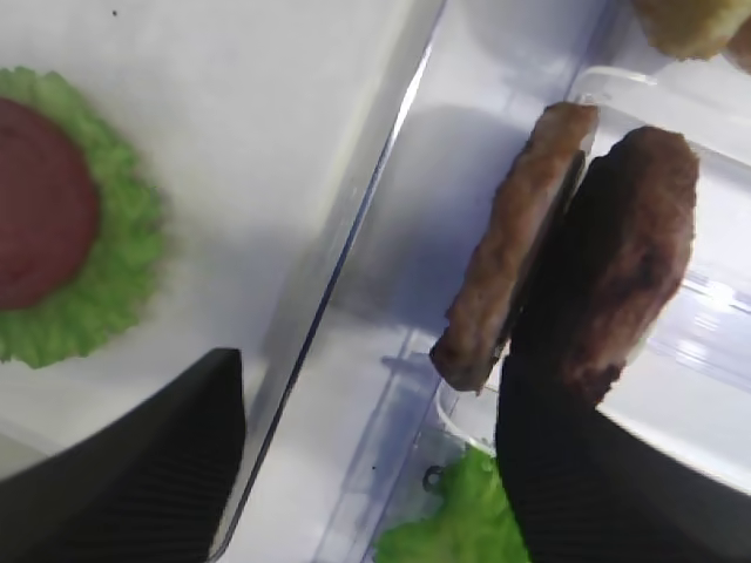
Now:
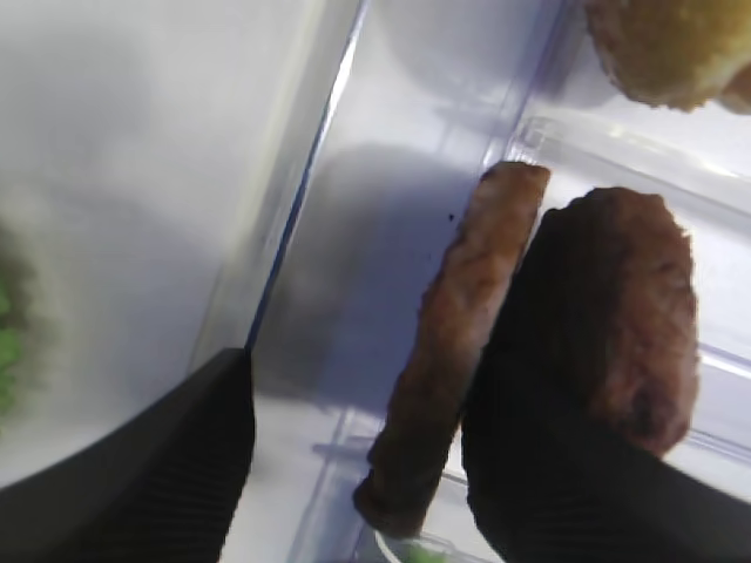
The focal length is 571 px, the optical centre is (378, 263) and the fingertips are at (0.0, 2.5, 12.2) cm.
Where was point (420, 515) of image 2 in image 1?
[484, 373]
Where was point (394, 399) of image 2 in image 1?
[470, 267]
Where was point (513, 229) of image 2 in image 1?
[568, 140]
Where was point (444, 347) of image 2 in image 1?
[512, 217]
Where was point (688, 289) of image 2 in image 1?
[690, 188]
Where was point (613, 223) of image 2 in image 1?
[640, 144]
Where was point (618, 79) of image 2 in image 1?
[654, 37]
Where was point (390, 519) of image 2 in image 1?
[458, 369]
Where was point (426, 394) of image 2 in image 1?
[495, 254]
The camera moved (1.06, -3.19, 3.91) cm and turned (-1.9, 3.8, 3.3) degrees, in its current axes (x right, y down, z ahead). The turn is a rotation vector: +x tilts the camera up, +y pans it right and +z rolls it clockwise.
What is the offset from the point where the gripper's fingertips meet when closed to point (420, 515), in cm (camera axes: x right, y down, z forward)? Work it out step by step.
Same point in image 1: (484, 373)
Lens distortion: small
Without the rotation = (484, 373) rotated by (1.9, -3.8, -3.3) degrees = (450, 347)
Shift in y = 347 - 515 = -168 px
Pixels from centre = 347 - 263 = 84 px
Depth = (focal length · move down - pixels from centre · move ahead) / shift = (571 · (-3.19) - 84 · 3.91) / (-168) = (-1821.49 - 328.44) / (-168) = -2149.93 / (-168) = 12.8 cm
Right of the camera = (x - centre x) · depth / focal length = (420 - 378) · 12.8 / 571 = 0.9 cm
Down from the camera = (y - centre y) · depth / focal length = (515 - 263) · 12.8 / 571 = 5.6 cm
From the fingertips = (right, down, depth) - fingertips = (0.9, 5.6, 12.8) - (0.0, 2.5, 12.2) = (0.9, 3.1, 0.6) cm
Would closing now pinch that exact spot? no
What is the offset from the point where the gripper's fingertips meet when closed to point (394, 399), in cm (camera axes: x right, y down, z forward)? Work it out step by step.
Same point in image 1: (470, 267)
Lens distortion: small
Without the rotation = (470, 267) rotated by (1.9, -3.8, -3.3) degrees = (431, 244)
Shift in y = 244 - 399 = -155 px
Pixels from centre = 244 - 263 = -19 px
Depth = (focal length · move down - pixels from centre · move ahead) / shift = (571 · (-3.19) - (-19) · 3.91) / (-155) = (-1821.49 - (-74.29)) / (-155) = -1747.2 / (-155) = 11.3 cm
Right of the camera = (x - centre x) · depth / focal length = (394 - 378) · 11.3 / 571 = 0.3 cm
Down from the camera = (y - centre y) · depth / focal length = (399 - 263) · 11.3 / 571 = 2.7 cm
From the fingertips = (right, down, depth) - fingertips = (0.3, 2.7, 11.3) - (0.0, 2.5, 12.2) = (0.3, 0.2, -0.9) cm
Would closing now pinch that exact spot? yes
